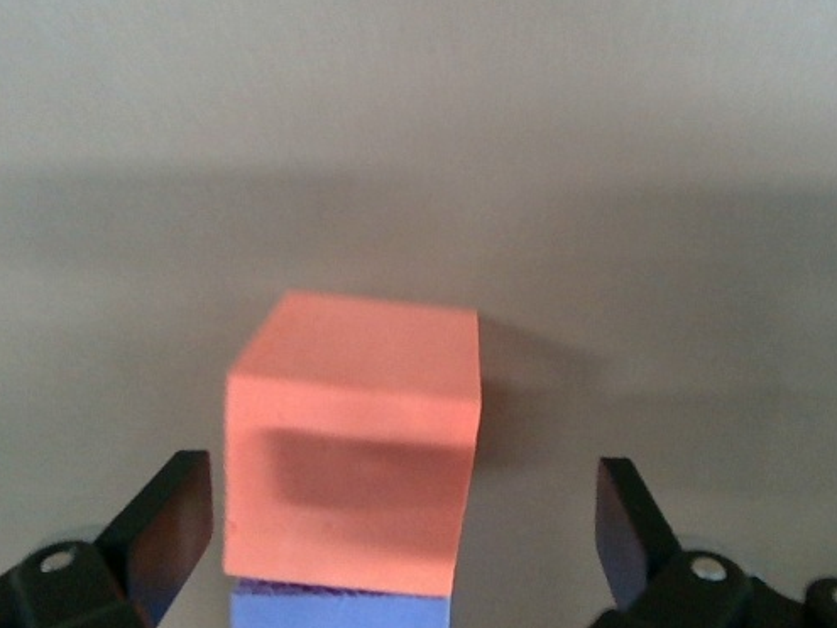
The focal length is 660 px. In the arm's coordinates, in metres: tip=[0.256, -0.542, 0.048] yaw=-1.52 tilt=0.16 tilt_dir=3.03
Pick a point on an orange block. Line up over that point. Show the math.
Orange block: pixel (352, 439)
Going straight down, the gripper lands at: (405, 488)
Gap right in the picture ≈ -0.011 m
Gap up in the picture ≈ 0.018 m
Picture right, in the arm's axes = (cos(yaw), sin(yaw)) = (cos(-1.52), sin(-1.52)) = (0.051, -0.999)
Picture up, in the arm's axes = (-sin(yaw), cos(yaw)) = (0.999, 0.051)
Move = gap right × picture right + gap up × picture up = -0.011 × (0.051, -0.999) + 0.018 × (0.999, 0.051) = (0.017, 0.012) m
Target = tip + move = (0.256, -0.542) + (0.017, 0.012) = (0.273, -0.530) m
Length of the move = √(0.017² + 0.012²) = 0.021 m
Lined up before the move (within 0.02 m)? 0.021 ≥ 0.02, so no
